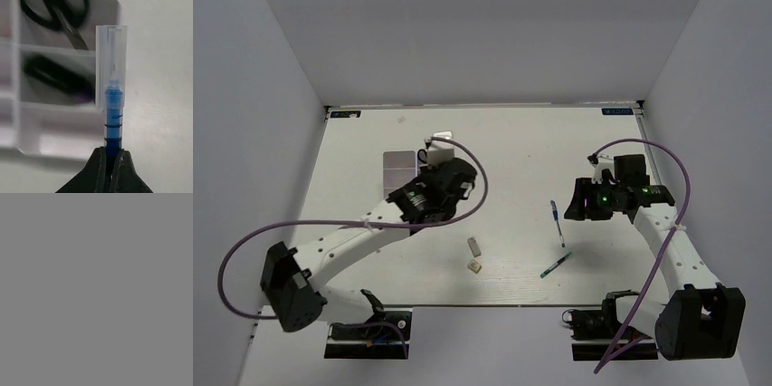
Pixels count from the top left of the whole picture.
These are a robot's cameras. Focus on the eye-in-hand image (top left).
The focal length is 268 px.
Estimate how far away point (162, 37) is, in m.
0.380
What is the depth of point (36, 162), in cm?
34.5
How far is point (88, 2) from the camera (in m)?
0.239
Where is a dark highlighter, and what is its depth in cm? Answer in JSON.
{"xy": [57, 76], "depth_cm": 28.4}
